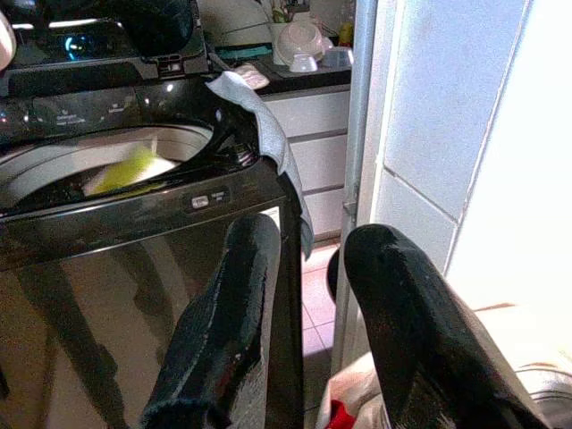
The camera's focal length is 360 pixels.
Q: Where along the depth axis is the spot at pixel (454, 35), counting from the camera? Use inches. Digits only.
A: 10.3
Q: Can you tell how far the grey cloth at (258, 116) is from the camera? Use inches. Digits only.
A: 18.3
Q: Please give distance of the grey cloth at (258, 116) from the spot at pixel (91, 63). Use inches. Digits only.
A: 15.8
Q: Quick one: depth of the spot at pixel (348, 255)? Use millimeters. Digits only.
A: 101
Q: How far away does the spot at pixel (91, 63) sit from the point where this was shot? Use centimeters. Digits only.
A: 65.8
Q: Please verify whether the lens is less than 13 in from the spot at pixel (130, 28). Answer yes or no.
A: No.
